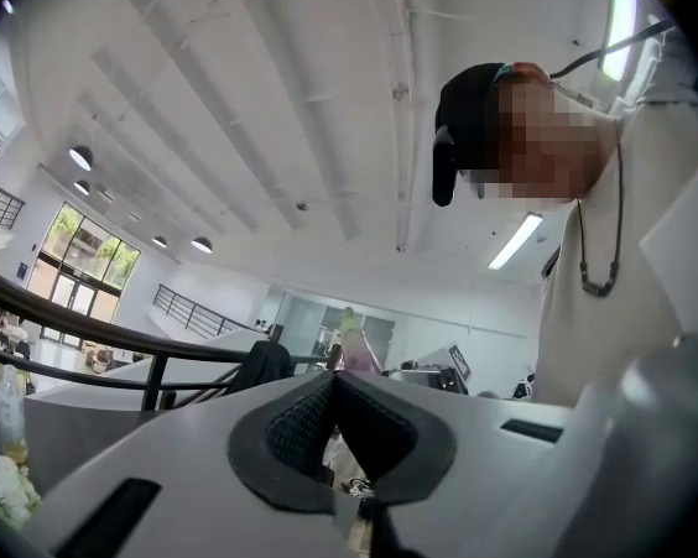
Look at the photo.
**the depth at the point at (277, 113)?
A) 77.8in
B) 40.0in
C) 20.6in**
A

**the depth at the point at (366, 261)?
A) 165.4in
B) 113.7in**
A

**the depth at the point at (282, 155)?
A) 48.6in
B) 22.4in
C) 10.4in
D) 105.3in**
D

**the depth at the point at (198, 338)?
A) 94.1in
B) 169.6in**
B

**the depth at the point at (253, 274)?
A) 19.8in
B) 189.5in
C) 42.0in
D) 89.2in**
B

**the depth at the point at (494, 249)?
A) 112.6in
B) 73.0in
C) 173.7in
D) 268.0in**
A

